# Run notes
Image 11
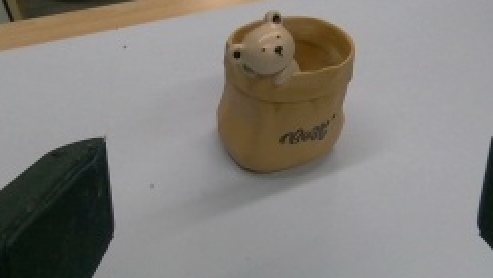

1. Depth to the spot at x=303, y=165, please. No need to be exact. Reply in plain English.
From where the picture was taken, the spot at x=303, y=165 is about 12 in away.
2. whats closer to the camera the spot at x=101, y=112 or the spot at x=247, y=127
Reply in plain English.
Depth-wise, of the spot at x=101, y=112 and the spot at x=247, y=127, the nearer is the spot at x=247, y=127.
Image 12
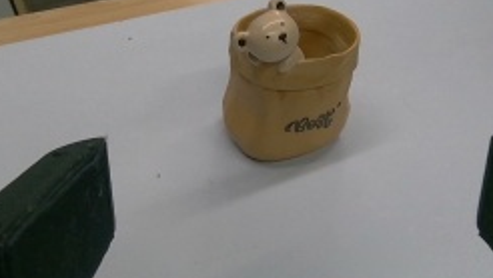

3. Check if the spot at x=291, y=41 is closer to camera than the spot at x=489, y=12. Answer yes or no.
yes
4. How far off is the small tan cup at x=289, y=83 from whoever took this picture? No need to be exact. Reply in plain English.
As far as I can tell, the small tan cup at x=289, y=83 is 10 in from the camera.
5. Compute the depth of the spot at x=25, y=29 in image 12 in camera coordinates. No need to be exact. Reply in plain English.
The depth of the spot at x=25, y=29 in image 12 is 18 in.
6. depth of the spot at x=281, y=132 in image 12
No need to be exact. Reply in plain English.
The distance between the lens and the spot at x=281, y=132 in image 12 is 10 in.
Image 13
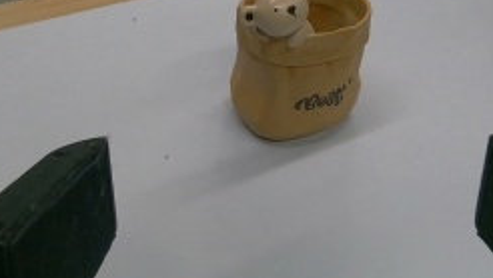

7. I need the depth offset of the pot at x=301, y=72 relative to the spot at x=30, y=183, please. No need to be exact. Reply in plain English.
In this image, the pot at x=301, y=72 is behind the spot at x=30, y=183 by roughly 7 in.
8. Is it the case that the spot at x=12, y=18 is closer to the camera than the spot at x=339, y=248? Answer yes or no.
no
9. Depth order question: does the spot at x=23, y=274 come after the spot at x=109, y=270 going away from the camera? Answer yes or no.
no
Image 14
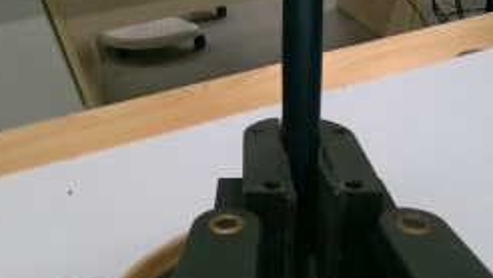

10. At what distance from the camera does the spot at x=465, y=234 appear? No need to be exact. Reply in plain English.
From where the picture was taken, the spot at x=465, y=234 is about 8 in away.
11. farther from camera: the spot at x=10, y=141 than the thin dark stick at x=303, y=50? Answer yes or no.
yes
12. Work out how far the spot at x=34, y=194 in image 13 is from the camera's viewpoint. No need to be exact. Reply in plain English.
The range from the camera to the spot at x=34, y=194 in image 13 is 3 in.
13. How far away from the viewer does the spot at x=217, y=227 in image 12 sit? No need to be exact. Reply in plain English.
The spot at x=217, y=227 in image 12 has a depth from the camera of 10 in.
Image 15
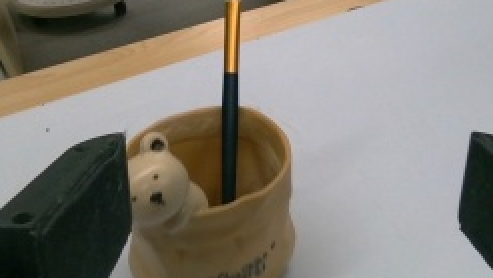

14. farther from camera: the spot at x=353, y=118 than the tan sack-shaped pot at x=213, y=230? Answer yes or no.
yes
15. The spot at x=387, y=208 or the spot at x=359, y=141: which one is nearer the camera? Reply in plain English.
For the spot at x=387, y=208 versus the spot at x=359, y=141, closer to the camera is the spot at x=387, y=208.
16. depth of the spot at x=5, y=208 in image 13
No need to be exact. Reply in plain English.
The range from the camera to the spot at x=5, y=208 in image 13 is 3 in.
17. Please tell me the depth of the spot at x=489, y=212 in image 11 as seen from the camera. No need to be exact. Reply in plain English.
From where the picture was taken, the spot at x=489, y=212 in image 11 is about 4 in away.
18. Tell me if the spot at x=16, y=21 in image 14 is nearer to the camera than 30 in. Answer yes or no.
no
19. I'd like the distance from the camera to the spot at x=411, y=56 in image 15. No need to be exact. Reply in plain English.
The range from the camera to the spot at x=411, y=56 in image 15 is 15 in.
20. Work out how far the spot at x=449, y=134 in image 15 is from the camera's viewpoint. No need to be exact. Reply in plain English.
The camera's distance to the spot at x=449, y=134 in image 15 comes out to 12 in.
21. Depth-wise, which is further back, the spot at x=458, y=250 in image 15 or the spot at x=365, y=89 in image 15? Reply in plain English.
Of the pair the spot at x=458, y=250 in image 15 and the spot at x=365, y=89 in image 15, the one farther out is the spot at x=365, y=89 in image 15.
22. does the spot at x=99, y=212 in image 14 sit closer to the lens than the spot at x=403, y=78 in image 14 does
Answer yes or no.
yes
